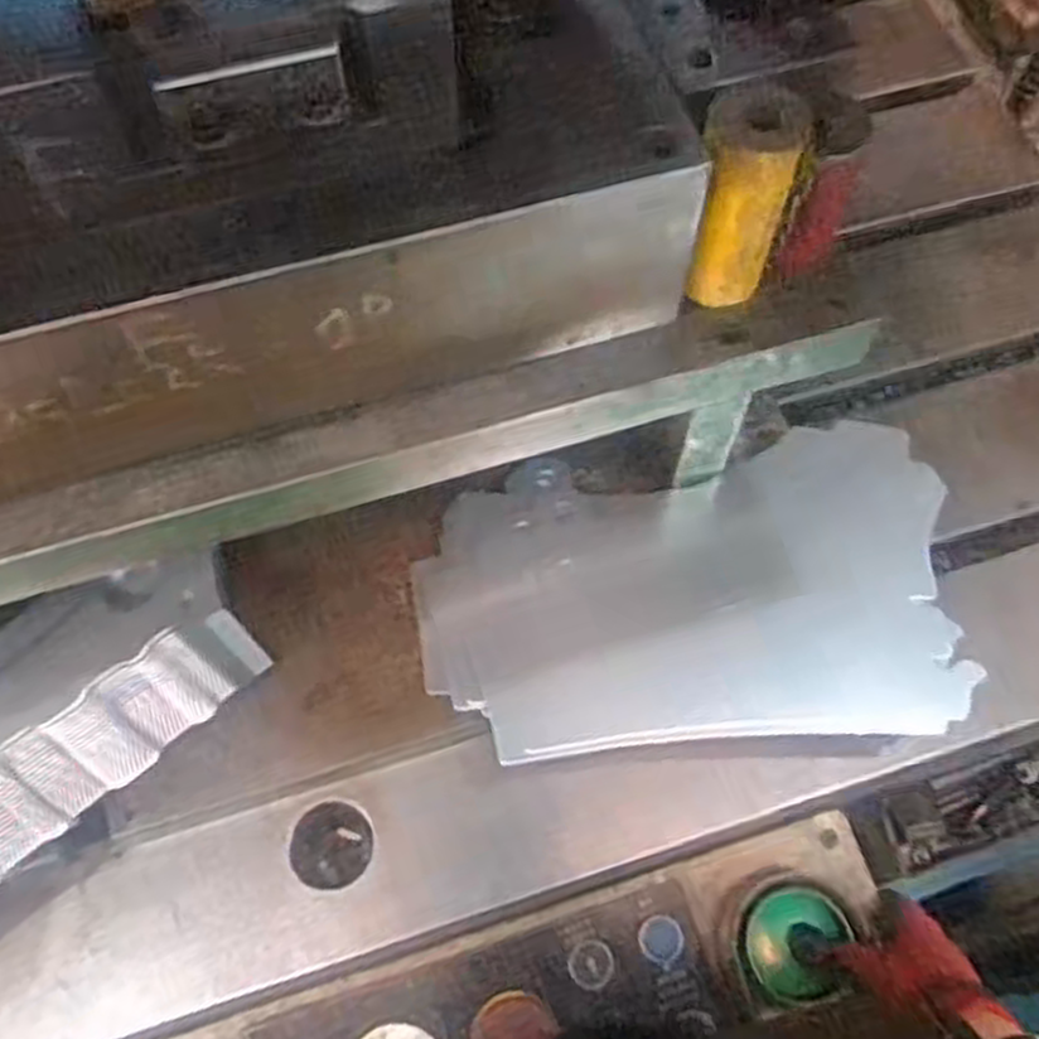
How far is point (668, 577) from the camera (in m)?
0.625
